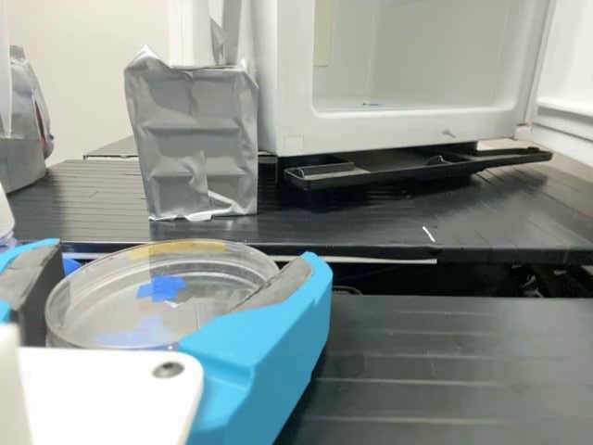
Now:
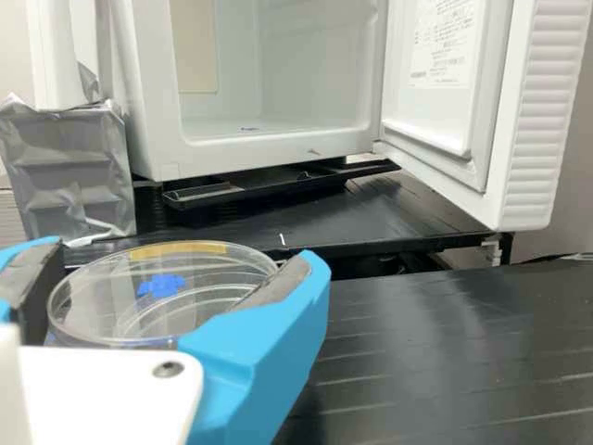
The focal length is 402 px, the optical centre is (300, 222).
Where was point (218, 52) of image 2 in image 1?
[333, 21]
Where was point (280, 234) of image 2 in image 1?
[422, 227]
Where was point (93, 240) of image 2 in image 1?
[212, 216]
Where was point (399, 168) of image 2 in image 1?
[549, 158]
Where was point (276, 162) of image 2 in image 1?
[406, 143]
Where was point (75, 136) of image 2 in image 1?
[206, 99]
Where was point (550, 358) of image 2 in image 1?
out of view
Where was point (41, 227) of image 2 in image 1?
[163, 197]
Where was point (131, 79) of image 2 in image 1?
[263, 38]
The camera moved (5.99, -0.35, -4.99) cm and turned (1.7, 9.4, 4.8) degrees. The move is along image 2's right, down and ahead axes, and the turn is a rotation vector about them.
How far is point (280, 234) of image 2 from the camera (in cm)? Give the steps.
In image 1: (422, 227)
Lens distortion: small
Without the rotation = (422, 227) rotated by (-1.7, -9.4, -4.8) degrees = (353, 231)
Shift in x = 353 - 280 = 73 px
Pixels from centre = 353 - 300 = 53 px
Depth = (focal length * move right - pixels from centre * move ahead) / shift = (402 * 5.99 - 53 * (-4.99)) / 73 = (2407.98 - (-264.47)) / 73 = 2672.45 / 73 = 36.6 cm
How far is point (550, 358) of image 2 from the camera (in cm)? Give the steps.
In image 1: out of view, so can't triangulate
Depth ≈ 19.0 cm
